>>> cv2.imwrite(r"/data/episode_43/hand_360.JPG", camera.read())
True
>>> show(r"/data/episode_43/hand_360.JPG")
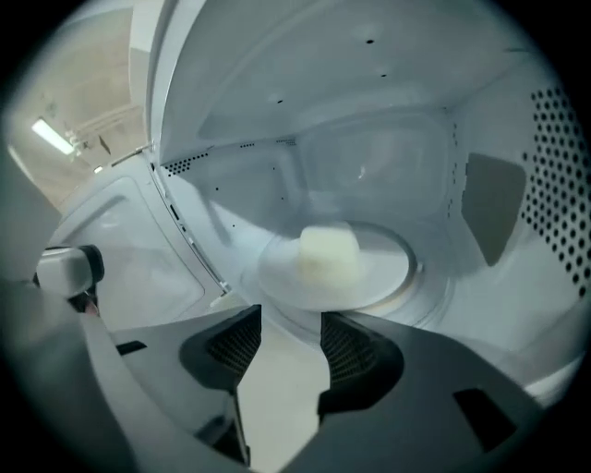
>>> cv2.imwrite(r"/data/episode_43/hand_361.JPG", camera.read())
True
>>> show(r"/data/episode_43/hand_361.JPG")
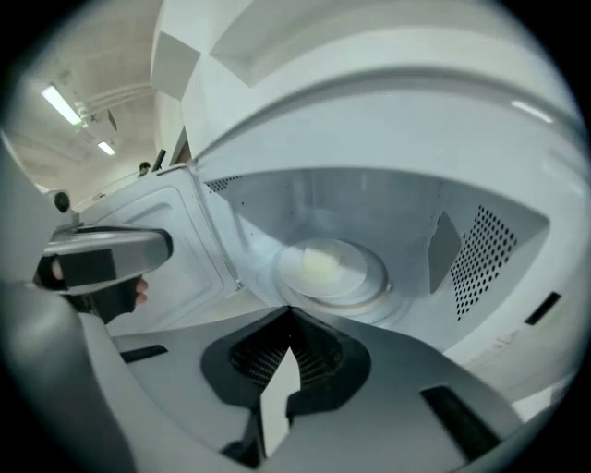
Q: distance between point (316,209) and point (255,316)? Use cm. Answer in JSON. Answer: {"result_cm": 33.8}
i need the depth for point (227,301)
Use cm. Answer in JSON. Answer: {"result_cm": 25.1}
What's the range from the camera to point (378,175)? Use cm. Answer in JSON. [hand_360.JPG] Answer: {"result_cm": 21.7}
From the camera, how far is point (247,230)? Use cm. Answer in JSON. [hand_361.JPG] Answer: {"result_cm": 25.5}
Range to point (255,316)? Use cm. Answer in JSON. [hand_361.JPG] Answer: {"result_cm": 8.4}
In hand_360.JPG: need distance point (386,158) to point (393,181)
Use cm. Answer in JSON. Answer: {"result_cm": 4.2}
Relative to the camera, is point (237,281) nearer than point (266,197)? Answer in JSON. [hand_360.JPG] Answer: {"result": true}
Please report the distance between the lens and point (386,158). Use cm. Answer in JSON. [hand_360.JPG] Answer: {"result_cm": 19.5}
